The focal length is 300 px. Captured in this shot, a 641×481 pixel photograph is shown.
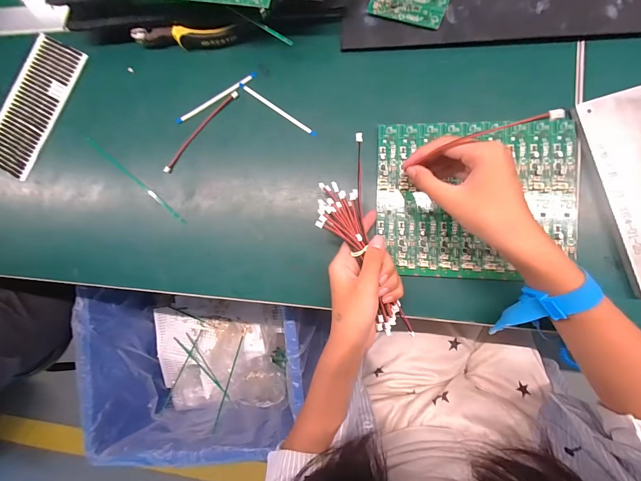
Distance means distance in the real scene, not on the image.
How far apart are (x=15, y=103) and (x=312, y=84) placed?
0.416m

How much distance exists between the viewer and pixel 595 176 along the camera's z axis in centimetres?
30.0

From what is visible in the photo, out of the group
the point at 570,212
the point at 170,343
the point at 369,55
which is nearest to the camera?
the point at 570,212

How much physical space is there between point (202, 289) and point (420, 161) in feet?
0.935

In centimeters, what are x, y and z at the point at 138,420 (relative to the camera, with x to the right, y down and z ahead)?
(-36.3, 35.9, 59.7)

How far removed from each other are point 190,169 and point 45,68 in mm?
265

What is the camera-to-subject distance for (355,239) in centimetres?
30.0

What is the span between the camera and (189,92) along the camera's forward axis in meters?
0.383

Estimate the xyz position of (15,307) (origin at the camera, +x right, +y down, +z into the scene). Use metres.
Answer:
(-0.589, 0.129, 0.577)

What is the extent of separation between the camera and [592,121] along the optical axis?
0.983 ft

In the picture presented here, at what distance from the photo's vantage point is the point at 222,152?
375 mm

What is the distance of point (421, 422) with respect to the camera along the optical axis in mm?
391

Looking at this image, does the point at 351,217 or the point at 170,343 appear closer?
the point at 351,217

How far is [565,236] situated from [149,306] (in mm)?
755

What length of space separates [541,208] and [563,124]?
9.1cm

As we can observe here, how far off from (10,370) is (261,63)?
2.535 ft

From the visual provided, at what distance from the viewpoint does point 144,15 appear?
36.8 cm

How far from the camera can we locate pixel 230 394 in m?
0.600

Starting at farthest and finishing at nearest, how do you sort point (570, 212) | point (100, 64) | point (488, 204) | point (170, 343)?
point (170, 343)
point (100, 64)
point (570, 212)
point (488, 204)

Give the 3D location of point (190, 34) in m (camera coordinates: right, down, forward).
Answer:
(-0.159, -0.251, 0.364)

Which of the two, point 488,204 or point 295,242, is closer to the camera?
point 488,204

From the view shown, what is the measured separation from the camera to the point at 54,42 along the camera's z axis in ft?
1.365
